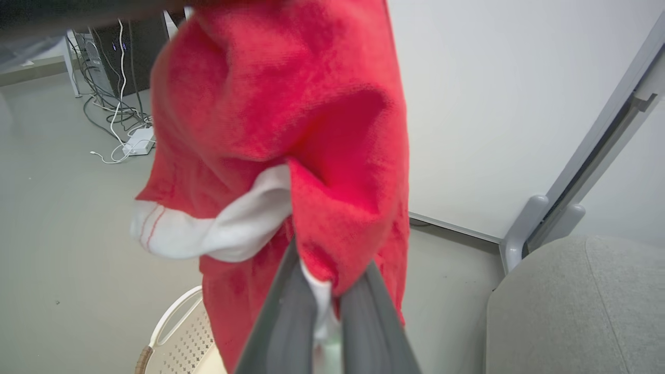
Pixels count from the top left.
the cream perforated basket at [180, 332] distance from lens (cm): 40.6
closer: the spot at [149, 31] or the spot at [541, 105]: spot at [541, 105]
the spot at [549, 73] z distance from camera (cm): 45.8
farther one between the spot at [97, 176] and the spot at [109, 128]: spot at [109, 128]
measured depth of the spot at [77, 110] (cm): 136.4
